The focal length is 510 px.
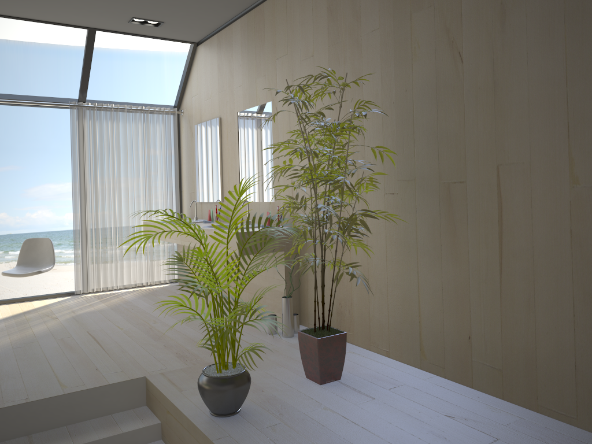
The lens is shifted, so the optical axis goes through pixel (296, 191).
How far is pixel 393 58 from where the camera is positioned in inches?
123

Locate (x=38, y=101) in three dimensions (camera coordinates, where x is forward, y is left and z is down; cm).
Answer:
(541, 272, -95)

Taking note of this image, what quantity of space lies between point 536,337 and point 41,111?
15143 mm

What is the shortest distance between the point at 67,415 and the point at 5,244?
13.3m

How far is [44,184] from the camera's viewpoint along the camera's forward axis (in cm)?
1464

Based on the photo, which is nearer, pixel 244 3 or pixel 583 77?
pixel 583 77

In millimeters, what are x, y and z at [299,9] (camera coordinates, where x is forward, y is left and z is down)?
(3994, -25, -1418)

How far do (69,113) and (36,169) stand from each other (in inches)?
72.7

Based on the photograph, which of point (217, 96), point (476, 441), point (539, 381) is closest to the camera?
point (476, 441)

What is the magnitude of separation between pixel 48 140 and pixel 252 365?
538 inches

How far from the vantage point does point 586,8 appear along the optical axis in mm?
2161

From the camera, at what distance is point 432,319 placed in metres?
2.92

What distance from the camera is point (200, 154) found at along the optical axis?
566 centimetres

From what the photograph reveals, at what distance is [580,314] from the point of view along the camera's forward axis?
2211mm

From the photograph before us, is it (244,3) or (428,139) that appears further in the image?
(244,3)

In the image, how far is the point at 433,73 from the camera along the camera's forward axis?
2.87 meters

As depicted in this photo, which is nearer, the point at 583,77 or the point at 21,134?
the point at 583,77

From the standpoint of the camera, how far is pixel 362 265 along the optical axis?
342cm

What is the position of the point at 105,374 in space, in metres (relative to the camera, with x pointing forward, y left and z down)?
(3.07, 1.14, 1.10)

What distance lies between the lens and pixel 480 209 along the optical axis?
2632 millimetres

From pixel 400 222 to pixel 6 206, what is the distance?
1407 centimetres

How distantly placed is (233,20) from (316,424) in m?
3.82

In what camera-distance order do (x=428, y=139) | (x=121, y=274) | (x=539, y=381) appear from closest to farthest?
(x=539, y=381) < (x=428, y=139) < (x=121, y=274)
